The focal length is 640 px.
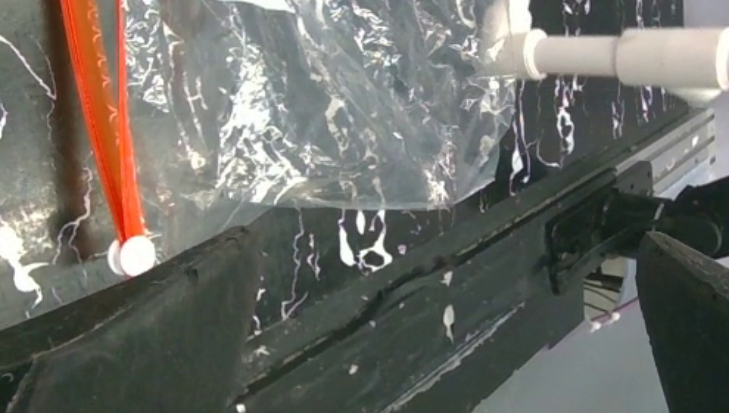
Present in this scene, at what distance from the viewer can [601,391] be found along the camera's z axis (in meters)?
0.645

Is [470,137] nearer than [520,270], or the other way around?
[470,137]

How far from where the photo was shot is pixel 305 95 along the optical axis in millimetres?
356

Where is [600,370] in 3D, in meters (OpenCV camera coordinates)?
(0.244, 0.170, 0.639)

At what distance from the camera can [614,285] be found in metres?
0.616

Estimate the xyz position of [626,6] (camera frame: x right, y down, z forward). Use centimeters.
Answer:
(25.7, -19.6, 58.5)

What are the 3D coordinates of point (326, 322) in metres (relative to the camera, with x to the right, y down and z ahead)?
(-0.021, 0.069, 0.393)

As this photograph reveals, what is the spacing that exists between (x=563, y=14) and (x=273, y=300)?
1.111 feet

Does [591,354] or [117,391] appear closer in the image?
[117,391]

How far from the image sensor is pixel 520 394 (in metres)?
0.541

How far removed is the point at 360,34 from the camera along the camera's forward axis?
374 mm

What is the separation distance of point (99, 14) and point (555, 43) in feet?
0.948

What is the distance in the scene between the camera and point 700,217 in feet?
1.630

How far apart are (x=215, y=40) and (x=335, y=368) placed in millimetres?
206

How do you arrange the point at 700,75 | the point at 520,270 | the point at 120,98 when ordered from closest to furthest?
the point at 120,98 < the point at 700,75 < the point at 520,270

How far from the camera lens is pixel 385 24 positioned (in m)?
0.386

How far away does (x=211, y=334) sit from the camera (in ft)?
0.419

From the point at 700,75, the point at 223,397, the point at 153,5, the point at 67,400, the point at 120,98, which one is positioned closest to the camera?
the point at 67,400

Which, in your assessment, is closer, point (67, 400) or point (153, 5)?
point (67, 400)

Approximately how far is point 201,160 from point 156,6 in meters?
0.073

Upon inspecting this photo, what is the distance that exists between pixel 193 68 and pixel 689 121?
628 mm

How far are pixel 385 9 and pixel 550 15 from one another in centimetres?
18.6

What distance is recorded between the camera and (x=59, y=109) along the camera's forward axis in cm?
27.9
